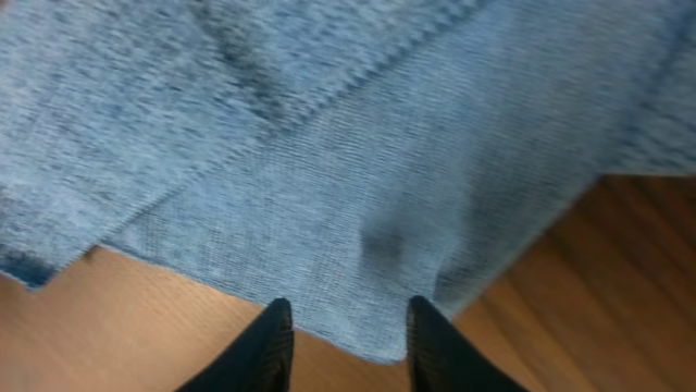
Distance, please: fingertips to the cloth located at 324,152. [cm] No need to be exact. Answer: About 5 centimetres
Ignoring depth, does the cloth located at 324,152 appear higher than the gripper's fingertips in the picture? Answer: Yes
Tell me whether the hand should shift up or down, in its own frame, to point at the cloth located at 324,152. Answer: Up
